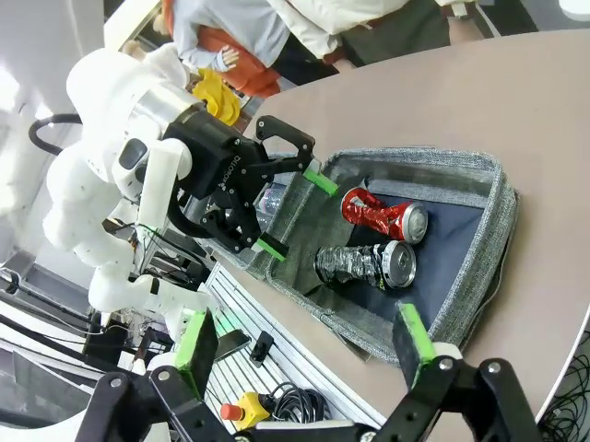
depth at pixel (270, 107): 113.8 cm
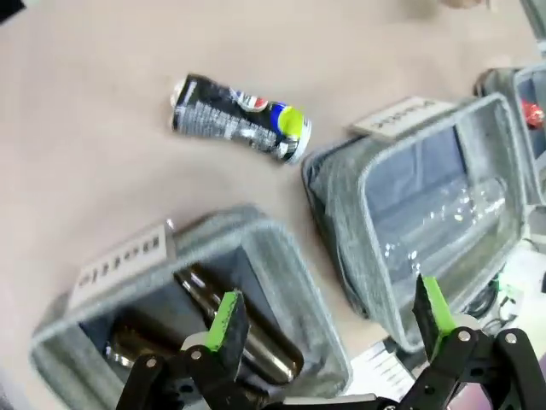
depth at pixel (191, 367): 9.1 cm
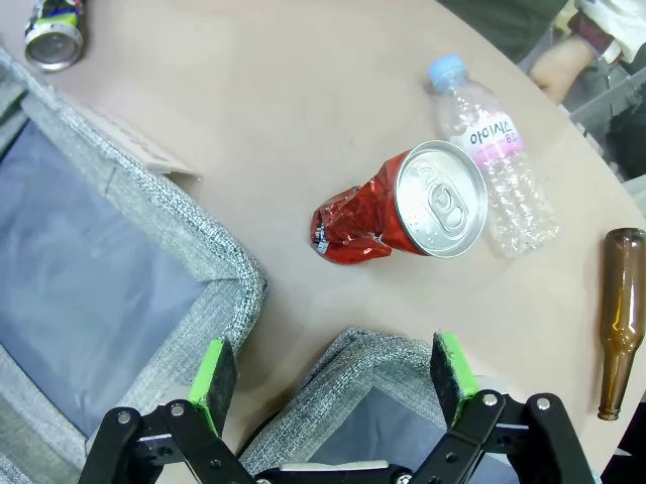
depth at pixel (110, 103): 25.0 cm
